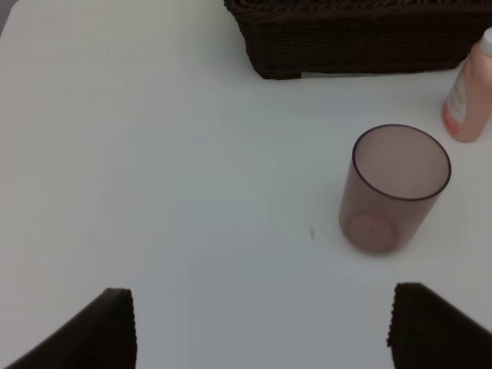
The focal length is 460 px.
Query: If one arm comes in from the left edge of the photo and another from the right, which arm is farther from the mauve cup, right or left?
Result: left
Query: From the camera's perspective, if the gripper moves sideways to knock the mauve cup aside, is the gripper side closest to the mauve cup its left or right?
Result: right
